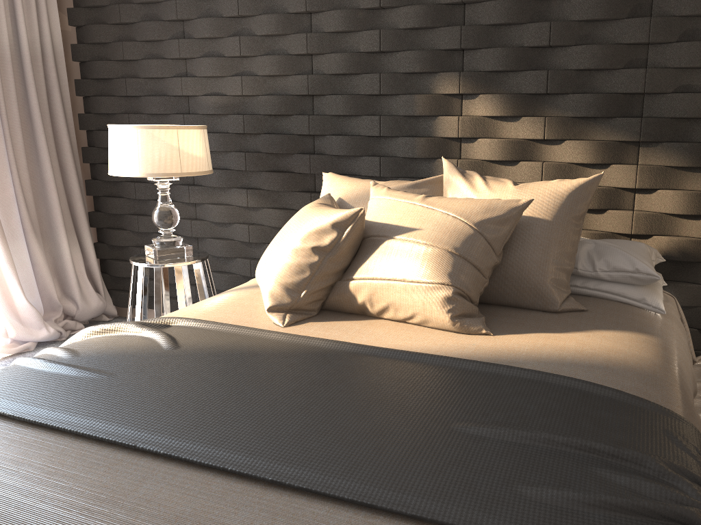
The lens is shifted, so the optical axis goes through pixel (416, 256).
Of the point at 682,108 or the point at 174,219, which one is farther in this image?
the point at 174,219

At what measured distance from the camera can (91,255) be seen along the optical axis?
372 cm

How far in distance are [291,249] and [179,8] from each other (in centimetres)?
199

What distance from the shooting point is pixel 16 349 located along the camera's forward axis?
3.25 meters

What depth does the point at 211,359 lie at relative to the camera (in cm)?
160

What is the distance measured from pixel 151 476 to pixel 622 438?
3.11ft

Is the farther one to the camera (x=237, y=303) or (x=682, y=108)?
(x=682, y=108)

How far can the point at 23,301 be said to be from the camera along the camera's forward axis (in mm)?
3242

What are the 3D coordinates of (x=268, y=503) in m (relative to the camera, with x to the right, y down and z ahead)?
(-0.27, 0.44, 1.07)

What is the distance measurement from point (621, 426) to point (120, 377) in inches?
47.2

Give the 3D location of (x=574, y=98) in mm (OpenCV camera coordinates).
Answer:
(686, -688, 2612)

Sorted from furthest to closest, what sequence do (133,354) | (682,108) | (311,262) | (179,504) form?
1. (682,108)
2. (311,262)
3. (133,354)
4. (179,504)

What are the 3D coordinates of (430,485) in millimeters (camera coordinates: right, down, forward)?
(25, 410, 1079)

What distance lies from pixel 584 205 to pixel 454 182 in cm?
49

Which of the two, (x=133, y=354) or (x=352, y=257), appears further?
(x=352, y=257)

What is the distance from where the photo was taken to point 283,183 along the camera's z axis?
10.5 ft

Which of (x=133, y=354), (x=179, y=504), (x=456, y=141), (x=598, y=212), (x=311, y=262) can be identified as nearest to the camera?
(x=179, y=504)

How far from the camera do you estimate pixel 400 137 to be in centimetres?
294

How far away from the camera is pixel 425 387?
144cm

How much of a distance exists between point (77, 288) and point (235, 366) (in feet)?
8.30

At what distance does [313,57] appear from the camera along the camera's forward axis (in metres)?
3.05

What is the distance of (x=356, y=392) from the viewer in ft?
4.65

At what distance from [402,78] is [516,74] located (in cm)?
55
